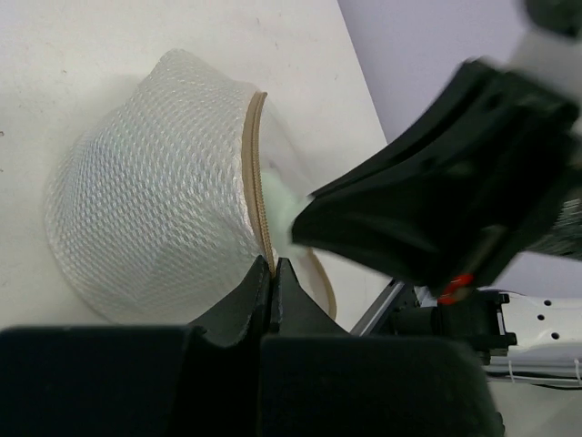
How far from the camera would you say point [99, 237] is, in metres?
Approximately 0.188 meters.
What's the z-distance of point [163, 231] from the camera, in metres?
Approximately 0.170 meters.
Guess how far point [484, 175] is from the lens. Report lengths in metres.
Approximately 0.145 meters.
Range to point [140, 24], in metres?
Approximately 0.303 meters.
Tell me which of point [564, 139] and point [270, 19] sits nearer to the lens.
Point [564, 139].
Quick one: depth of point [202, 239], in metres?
Approximately 0.163 meters.
